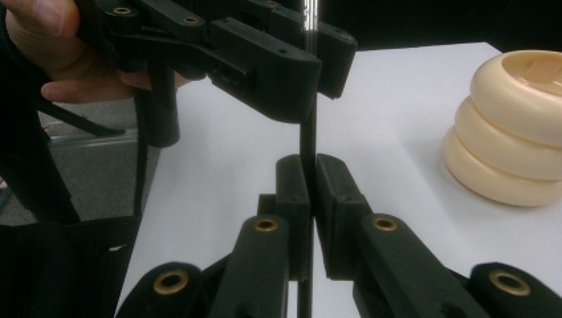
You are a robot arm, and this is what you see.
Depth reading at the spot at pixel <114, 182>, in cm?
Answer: Roughly 103.9 centimetres.
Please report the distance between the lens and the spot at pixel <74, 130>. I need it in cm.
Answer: It's roughly 124.1 centimetres from the lens.
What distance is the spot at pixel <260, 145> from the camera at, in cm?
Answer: About 30.1 centimetres from the camera.
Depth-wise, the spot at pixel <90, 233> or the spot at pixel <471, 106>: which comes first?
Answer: The spot at pixel <471, 106> is nearer.
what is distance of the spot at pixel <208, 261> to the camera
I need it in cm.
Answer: Approximately 21.2 centimetres.
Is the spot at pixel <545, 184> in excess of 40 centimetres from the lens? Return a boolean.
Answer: false
